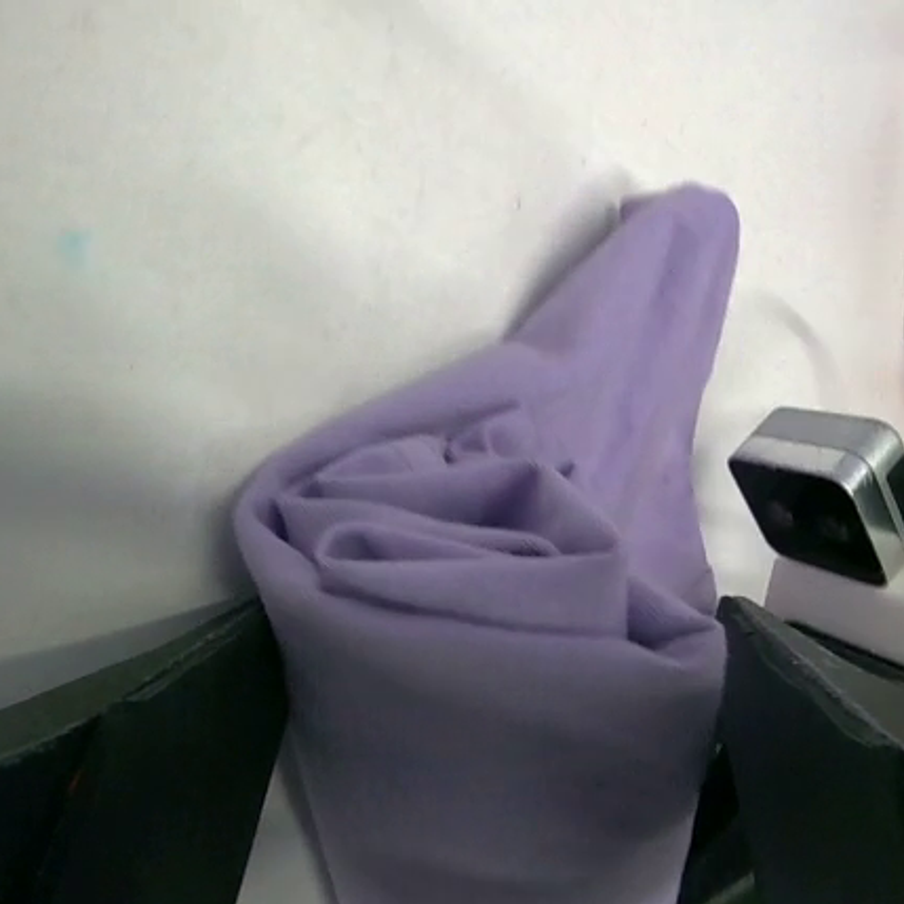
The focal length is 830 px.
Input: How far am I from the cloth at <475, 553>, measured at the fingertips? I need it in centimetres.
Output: 1.5 centimetres
